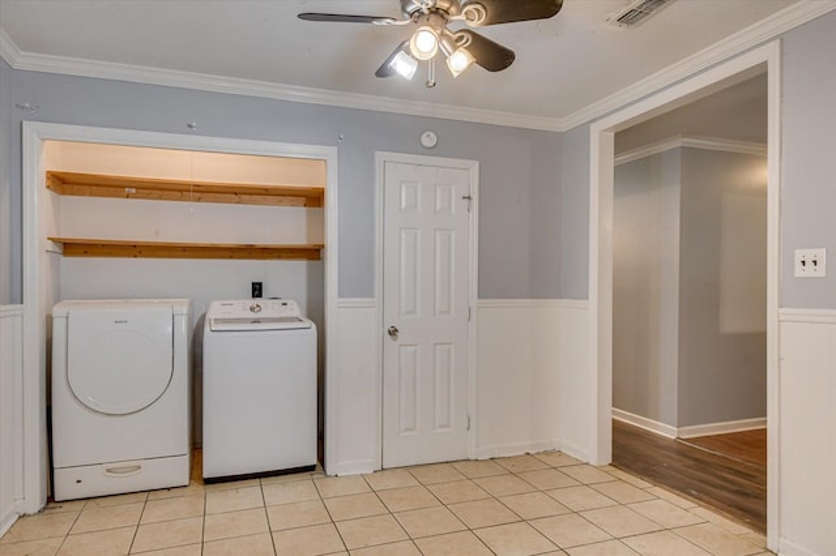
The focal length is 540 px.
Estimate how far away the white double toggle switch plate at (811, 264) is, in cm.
232.2
